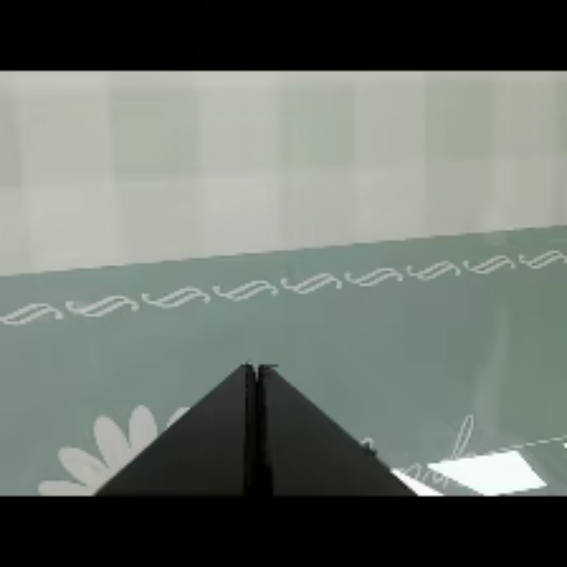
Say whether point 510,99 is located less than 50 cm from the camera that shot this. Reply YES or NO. YES
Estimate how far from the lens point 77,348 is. roughly 28.6 cm
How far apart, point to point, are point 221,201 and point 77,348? roughly 9.7 cm
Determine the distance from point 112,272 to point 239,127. roughly 9.0 cm
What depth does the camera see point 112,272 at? roughly 28.4 cm
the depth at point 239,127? roughly 28.6 cm
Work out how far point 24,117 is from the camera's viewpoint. roughly 26.1 cm
